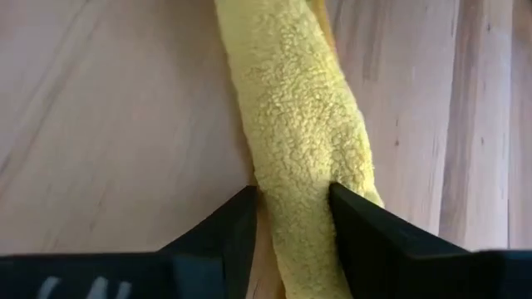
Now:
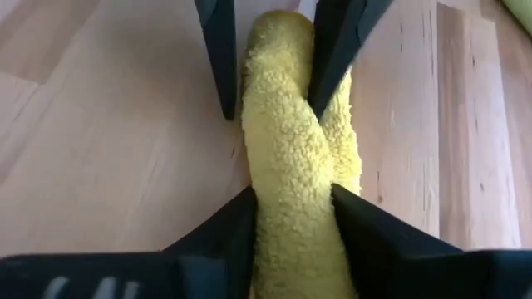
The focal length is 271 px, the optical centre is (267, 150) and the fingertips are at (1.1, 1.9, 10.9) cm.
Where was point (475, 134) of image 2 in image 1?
[482, 94]
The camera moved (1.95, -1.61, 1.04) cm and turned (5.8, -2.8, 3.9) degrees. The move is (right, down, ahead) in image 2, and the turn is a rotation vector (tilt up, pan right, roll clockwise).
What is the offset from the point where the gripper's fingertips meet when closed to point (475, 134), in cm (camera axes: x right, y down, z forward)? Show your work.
In image 1: (482, 94)
Lens distortion: small
With the camera's turn undone = (482, 94) rotated by (-5.8, 2.8, -3.9) degrees = (497, 105)
Shift in y = 105 − 134 = -29 px
Pixels from centre = 105 − 150 = -45 px
Depth = (focal length × move down − pixels from centre × move ahead) ÷ shift = (271 × (-1.61) − (-45) × 1.04) ÷ (-29) = (-436.31 − (-46.8)) ÷ (-29) = -389.51 ÷ (-29) = 13.4 cm
Right of the camera ≈ 10.5 cm
Down from the camera ≈ -0.8 cm
From the fingertips = (right, down, depth) − fingertips = (10.5, -0.8, 13.4) − (1.1, 1.9, 10.9) = (9.4, -2.7, 2.5) cm
Between the fingers? no
